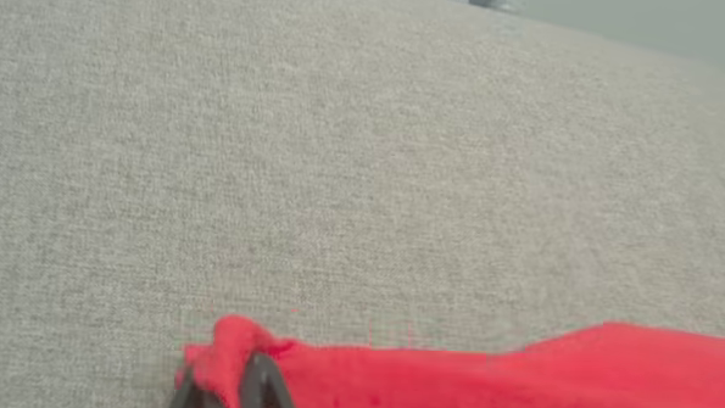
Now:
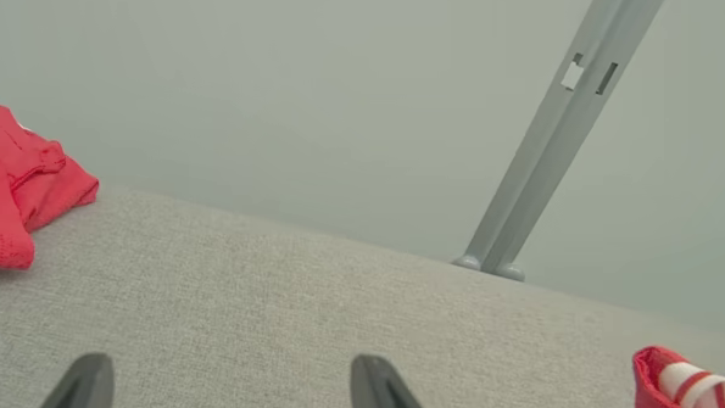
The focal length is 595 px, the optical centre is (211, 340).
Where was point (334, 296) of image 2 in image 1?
[327, 63]
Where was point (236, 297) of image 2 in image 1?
[180, 78]
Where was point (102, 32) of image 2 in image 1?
out of view
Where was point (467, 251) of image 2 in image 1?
out of view
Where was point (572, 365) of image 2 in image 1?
[651, 148]
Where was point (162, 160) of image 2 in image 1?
out of view
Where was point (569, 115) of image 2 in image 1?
out of view
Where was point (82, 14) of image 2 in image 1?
out of view
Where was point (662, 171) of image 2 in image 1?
out of view
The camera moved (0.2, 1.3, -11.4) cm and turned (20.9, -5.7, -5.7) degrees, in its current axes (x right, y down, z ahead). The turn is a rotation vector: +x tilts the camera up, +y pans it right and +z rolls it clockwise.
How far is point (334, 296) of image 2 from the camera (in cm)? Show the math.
Match in image 1: (327, 63)
Lens distortion: small
Corrected for the turn = (327, 63) rotated by (-20.9, 5.7, 5.7) degrees = (392, 308)
Shift in x = 392 - 334 = 58 px
Pixels from centre = 392 - 211 = 181 px
Depth = (focal length × move right - pixels from centre × move ahead) / shift = (595 × 0.2 - 181 × (-11.4)) / 58 = (119 - (-2063.4)) / 58 = 2182.4 / 58 = 37.6 cm
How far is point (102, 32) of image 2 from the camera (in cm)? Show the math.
Match in image 1: out of view, so can't triangulate
Estimated depth ≈ 66.3 cm
